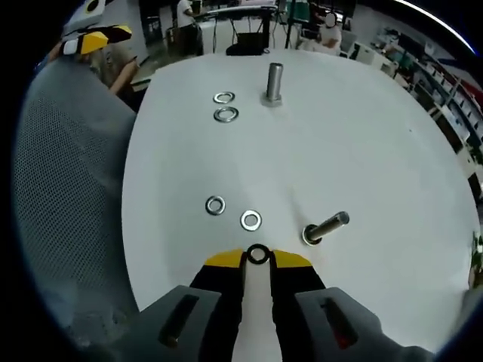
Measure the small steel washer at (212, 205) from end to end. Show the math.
True span ≈ 1.9 cm
Edges: (205, 205), (225, 205)
Span in pixels = 225 - 205 = 20 px
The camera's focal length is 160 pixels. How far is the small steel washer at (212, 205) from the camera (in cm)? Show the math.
Depth = focal length · true span / span in pixels = 160 · 1.9 / 20 = 15.2 cm
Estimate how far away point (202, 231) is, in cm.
13.7
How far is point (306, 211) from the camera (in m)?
0.148
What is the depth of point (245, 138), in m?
0.192
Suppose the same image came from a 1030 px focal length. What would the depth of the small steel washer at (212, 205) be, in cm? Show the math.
Depth = focal length · true span / span in pixels = 1030 · 1.9 / 20 = 97.8 cm
